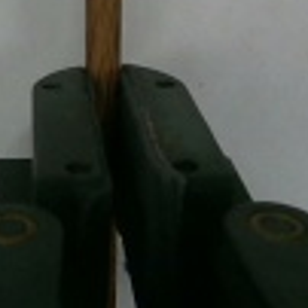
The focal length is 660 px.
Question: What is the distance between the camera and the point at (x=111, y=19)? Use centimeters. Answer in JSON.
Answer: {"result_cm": 10.7}

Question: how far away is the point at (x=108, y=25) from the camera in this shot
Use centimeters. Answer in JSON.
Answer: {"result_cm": 10.7}

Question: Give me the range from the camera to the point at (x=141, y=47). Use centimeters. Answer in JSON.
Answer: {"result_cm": 11.9}

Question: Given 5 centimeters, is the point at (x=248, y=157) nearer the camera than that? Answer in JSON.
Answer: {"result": false}

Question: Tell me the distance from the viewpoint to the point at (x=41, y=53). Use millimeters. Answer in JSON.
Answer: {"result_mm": 115}

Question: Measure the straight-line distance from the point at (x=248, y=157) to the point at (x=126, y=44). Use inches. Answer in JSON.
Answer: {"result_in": 1.2}

